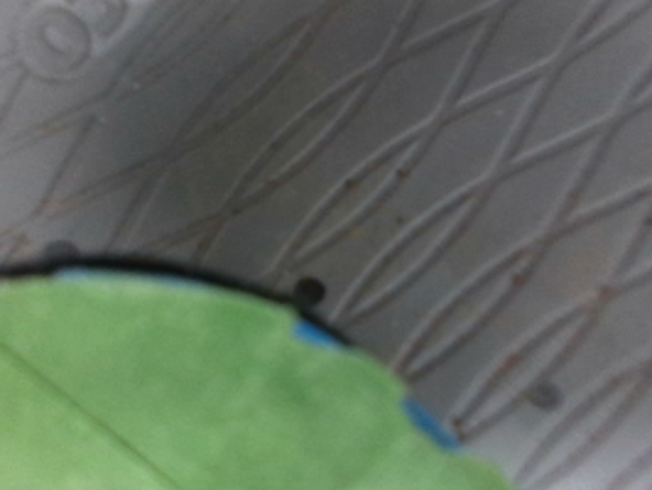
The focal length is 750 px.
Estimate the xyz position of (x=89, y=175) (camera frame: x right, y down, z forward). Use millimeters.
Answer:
(-29, -9, 93)

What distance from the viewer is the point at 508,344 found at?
9.4 cm

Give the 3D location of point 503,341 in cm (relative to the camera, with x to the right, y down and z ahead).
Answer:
(2.2, 1.2, 9.4)

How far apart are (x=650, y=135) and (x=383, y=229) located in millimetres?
35

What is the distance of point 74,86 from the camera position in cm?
9.2

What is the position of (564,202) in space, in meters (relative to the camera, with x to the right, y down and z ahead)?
(0.030, -0.005, 0.094)

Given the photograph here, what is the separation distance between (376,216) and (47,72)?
0.144 ft

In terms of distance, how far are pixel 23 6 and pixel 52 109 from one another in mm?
13

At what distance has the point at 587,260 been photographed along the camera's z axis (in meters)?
0.094

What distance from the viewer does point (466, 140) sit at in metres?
0.093

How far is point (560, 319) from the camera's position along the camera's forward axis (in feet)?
0.307

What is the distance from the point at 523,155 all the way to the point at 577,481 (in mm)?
41

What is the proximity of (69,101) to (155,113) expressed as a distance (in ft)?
0.034

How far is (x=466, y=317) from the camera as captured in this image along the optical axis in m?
0.094

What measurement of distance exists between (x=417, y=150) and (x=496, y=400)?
33 millimetres

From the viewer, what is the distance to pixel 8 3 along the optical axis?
9.2 centimetres

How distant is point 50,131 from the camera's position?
0.093 metres

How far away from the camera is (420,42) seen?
0.093 meters
